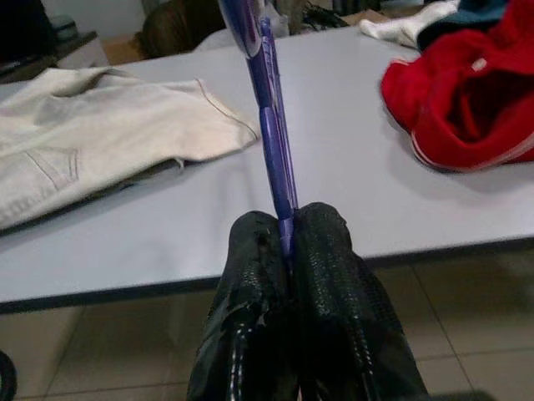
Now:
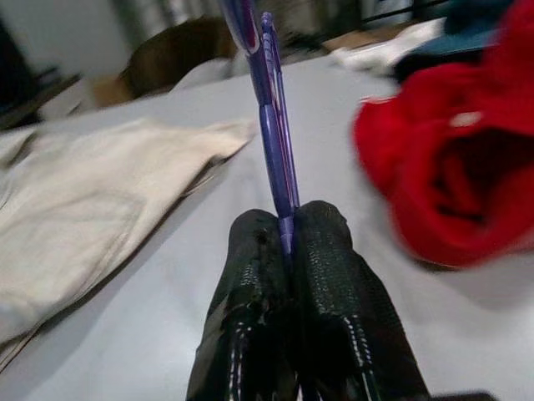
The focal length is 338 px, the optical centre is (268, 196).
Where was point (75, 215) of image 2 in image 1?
[159, 133]
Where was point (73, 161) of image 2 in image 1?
[138, 97]
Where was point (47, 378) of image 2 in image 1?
[170, 229]
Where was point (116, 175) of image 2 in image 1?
[182, 108]
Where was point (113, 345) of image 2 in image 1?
[213, 213]
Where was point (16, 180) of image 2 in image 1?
[93, 109]
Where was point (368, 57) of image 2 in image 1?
[393, 27]
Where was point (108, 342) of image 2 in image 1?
[208, 211]
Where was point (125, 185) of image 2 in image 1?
[194, 116]
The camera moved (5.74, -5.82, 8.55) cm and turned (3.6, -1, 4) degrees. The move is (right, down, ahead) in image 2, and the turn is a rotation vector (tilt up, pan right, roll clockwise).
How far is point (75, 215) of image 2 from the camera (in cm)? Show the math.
Same point in image 1: (159, 133)
Lens distortion: small
Corrected for the turn = (159, 133) rotated by (-3.6, 1, -4) degrees = (163, 162)
Parallax in x = 163 − 75 = 88 px
Pixels from centre = 163 − 268 = -105 px
Depth = (focal length × move right − pixels from centre × move ahead) / parallax = (338 × 5.74 − (-105) × 8.55) / 88 = (1940.12 − (-897.75)) / 88 = 2837.87 / 88 = 32.2 cm
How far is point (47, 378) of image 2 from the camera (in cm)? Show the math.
Same point in image 1: (170, 229)
Lens distortion: small
Corrected for the turn = (170, 229) rotated by (-3.6, 1, -4) degrees = (179, 257)
Parallax in x = 179 − 47 = 132 px
Pixels from centre = 179 − 268 = -89 px
Depth = (focal length × move right − pixels from centre × move ahead) / parallax = (338 × 5.74 − (-89) × 8.55) / 132 = (1940.12 − (-760.95)) / 132 = 2701.07 / 132 = 20.5 cm
